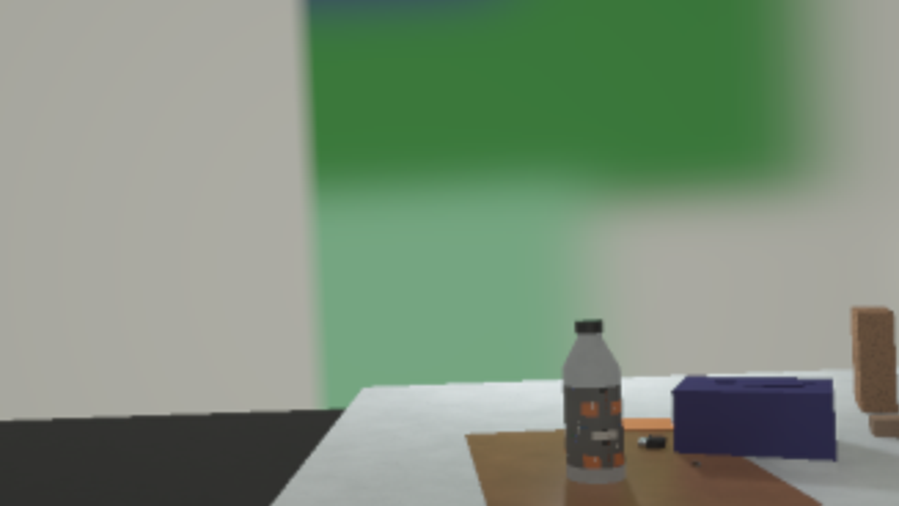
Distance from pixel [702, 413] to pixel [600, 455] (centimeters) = 18
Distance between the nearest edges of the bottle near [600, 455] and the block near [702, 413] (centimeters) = 11
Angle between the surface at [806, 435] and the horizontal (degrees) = 90
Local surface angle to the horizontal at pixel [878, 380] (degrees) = 90
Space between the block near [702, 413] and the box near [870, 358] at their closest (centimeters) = 18
